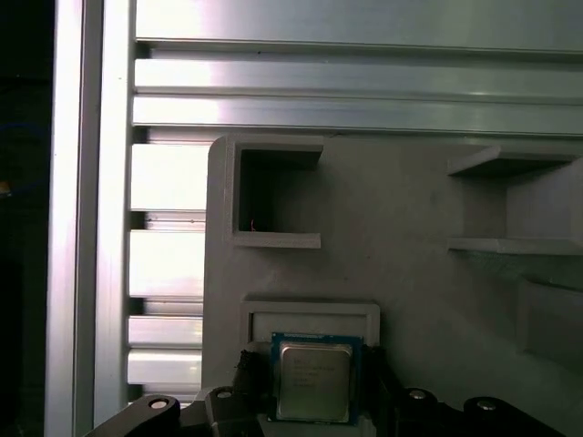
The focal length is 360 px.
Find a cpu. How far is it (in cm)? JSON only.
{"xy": [312, 381], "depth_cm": 14.6}
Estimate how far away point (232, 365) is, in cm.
15.5
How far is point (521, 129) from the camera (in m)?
0.171
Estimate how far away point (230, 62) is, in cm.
17.0
